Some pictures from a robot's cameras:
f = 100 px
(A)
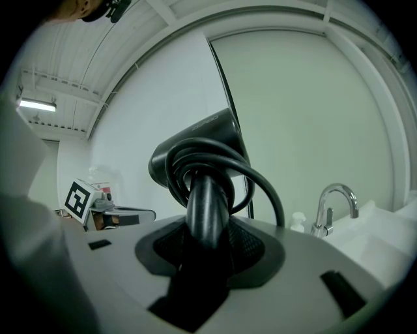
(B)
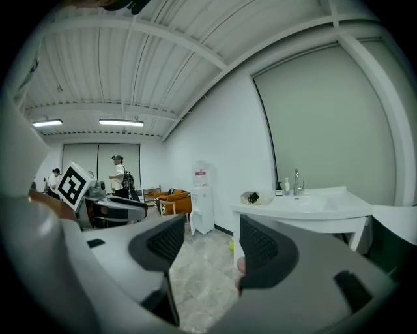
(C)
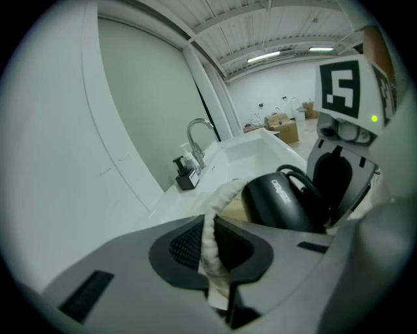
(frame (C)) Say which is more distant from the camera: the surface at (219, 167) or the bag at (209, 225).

surface at (219, 167)

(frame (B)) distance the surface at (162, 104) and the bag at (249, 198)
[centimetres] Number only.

285.7

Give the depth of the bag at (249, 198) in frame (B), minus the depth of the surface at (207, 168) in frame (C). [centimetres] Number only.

29.6

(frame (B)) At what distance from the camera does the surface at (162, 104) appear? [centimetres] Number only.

219.8

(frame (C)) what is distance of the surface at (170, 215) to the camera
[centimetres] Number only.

31.5

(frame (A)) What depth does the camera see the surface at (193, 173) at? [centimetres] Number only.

10.3

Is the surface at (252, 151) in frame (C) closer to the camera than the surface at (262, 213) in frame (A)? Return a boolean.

false

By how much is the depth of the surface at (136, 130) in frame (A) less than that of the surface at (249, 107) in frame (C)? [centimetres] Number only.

276.3

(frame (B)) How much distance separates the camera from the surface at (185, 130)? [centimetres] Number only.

266.9

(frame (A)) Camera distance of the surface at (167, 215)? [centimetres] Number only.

49.0

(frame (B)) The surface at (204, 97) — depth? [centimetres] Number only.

198.5

